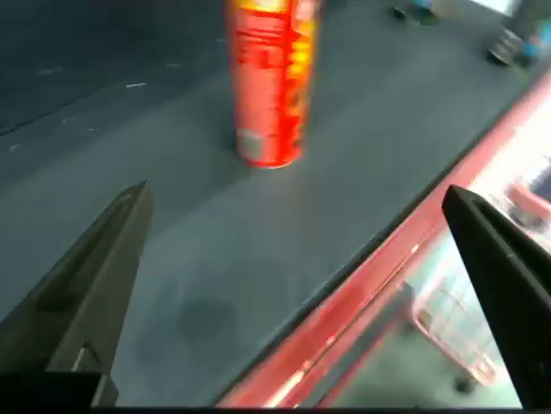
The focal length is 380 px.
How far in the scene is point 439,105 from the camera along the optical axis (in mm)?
459

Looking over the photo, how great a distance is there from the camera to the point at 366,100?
1.526 ft

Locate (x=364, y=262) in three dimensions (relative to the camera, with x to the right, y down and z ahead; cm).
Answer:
(7.7, 4.9, 32.8)

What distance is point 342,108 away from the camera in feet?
1.494

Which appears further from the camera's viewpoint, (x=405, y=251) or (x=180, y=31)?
(x=180, y=31)

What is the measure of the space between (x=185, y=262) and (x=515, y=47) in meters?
0.482

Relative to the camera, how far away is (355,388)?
1.084 meters

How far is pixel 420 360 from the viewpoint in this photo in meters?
1.136

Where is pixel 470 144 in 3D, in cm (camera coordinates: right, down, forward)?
(21.2, -6.8, 41.6)

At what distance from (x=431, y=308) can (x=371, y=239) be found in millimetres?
980

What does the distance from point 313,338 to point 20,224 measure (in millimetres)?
292

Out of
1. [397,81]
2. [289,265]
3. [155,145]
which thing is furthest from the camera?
[397,81]

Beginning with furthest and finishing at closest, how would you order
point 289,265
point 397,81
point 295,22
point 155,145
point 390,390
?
1. point 390,390
2. point 397,81
3. point 155,145
4. point 289,265
5. point 295,22

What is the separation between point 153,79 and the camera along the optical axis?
17.20 inches

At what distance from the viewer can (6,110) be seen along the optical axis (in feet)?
1.143

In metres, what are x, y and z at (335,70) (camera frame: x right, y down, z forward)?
(0.079, -0.180, 0.506)

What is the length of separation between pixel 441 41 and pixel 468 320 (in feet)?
3.044

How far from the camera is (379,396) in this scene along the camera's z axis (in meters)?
1.080

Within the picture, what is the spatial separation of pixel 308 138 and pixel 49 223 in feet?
0.901

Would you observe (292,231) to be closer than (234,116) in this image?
Yes

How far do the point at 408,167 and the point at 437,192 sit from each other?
0.040 metres

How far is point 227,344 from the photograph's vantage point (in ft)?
0.940

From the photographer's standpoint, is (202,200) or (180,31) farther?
(180,31)
